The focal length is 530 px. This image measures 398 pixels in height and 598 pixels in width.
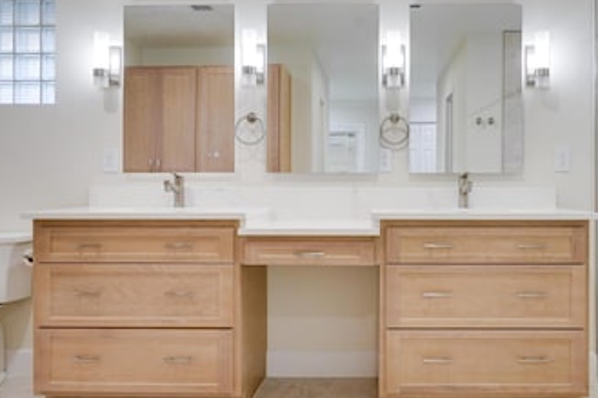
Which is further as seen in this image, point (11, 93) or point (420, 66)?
point (11, 93)

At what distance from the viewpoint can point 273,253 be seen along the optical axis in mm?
2186

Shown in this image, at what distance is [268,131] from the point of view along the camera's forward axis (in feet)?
8.84

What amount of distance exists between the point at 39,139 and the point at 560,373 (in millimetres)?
2675

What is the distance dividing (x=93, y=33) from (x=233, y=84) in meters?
0.75

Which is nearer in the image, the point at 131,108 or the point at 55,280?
the point at 55,280

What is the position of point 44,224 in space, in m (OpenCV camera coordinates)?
(-0.99, 0.09, 2.30)

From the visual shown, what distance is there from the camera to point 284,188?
2687mm

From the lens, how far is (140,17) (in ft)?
9.05

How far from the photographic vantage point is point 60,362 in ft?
7.56

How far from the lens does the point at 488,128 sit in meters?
2.48

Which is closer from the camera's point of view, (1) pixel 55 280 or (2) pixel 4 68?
(1) pixel 55 280

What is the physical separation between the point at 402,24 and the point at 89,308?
1878mm

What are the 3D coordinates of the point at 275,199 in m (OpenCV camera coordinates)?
(-0.10, 0.00, 2.69)

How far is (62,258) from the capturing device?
7.52ft

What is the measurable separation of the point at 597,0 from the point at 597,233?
3.82ft

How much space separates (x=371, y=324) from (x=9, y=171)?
6.47 ft

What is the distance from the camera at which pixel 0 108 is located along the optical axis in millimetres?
2899

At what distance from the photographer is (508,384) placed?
2.02m

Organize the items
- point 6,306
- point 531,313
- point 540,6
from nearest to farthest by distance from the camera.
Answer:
1. point 531,313
2. point 540,6
3. point 6,306

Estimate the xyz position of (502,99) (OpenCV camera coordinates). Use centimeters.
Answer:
(101, -49, 246)

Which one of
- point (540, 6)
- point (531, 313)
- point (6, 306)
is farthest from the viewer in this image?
point (6, 306)

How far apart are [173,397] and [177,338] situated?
9.5 inches
